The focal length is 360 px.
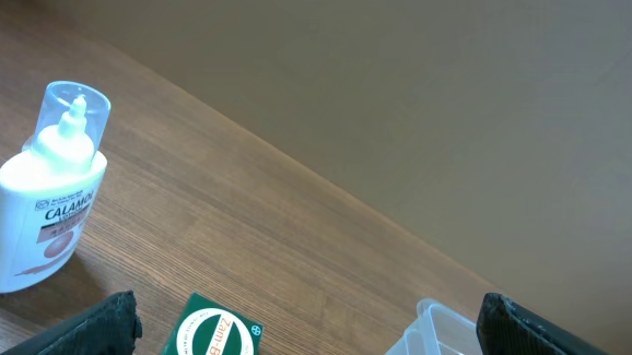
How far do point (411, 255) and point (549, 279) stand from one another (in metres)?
0.302

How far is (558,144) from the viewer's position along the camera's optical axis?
564 millimetres

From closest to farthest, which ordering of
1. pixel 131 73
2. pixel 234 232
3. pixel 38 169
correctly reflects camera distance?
pixel 38 169, pixel 234 232, pixel 131 73

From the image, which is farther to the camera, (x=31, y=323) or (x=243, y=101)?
(x=243, y=101)

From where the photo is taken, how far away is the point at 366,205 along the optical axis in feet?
2.101

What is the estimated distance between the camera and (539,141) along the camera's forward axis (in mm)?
566

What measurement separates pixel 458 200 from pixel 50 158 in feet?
1.931

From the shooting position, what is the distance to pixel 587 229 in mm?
616

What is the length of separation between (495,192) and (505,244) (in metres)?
0.109

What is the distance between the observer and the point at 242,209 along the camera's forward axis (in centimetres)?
42.4

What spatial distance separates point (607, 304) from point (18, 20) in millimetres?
1084

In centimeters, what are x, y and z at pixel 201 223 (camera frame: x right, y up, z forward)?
(-11.8, -4.7, 36.3)

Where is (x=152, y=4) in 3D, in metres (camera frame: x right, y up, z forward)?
(-0.255, 0.269, 0.551)

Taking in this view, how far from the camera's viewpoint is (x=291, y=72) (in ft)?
1.864

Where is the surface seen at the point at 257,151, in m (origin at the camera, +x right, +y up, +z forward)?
(-0.094, 0.042, 0.571)

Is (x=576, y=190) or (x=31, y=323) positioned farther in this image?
(x=576, y=190)

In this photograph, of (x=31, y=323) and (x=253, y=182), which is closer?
(x=31, y=323)

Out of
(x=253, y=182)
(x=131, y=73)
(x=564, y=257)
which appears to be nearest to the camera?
(x=253, y=182)

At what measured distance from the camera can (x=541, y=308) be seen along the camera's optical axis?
2.276 ft

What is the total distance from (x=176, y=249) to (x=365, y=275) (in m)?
0.244

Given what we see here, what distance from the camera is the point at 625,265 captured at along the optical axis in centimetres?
63.5

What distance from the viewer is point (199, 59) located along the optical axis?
57.7 centimetres

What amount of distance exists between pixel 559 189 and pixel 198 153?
0.578 meters
